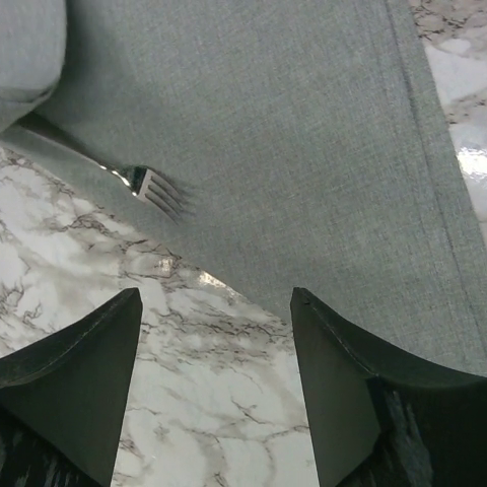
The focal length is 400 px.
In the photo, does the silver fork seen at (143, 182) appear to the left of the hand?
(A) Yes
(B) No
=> (A)
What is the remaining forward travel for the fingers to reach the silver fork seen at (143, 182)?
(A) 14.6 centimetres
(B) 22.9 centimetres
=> (A)
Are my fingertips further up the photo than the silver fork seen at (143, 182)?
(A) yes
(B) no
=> (B)
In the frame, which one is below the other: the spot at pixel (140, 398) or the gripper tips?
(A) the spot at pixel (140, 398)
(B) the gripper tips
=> (A)
